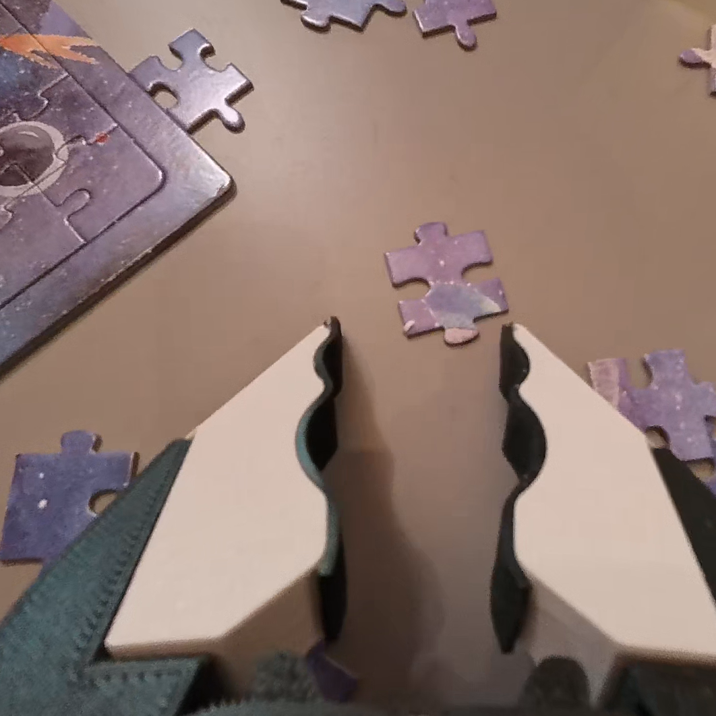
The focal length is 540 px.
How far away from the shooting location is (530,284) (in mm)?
156

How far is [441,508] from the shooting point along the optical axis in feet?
0.46

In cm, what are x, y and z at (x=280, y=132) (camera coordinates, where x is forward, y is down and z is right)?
(18.2, -7.2, -2.2)

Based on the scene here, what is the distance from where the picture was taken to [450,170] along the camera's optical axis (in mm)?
170

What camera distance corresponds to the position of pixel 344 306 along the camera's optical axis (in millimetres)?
161

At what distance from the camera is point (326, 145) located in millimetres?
179

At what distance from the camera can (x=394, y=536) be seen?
0.14 meters

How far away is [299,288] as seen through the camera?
165 millimetres

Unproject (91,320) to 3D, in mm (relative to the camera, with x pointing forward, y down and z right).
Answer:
(171, -10, -75)

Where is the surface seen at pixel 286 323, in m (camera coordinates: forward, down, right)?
(0.162, -0.009, -0.019)

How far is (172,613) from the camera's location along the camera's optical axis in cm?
6.8

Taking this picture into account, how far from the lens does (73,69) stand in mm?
197
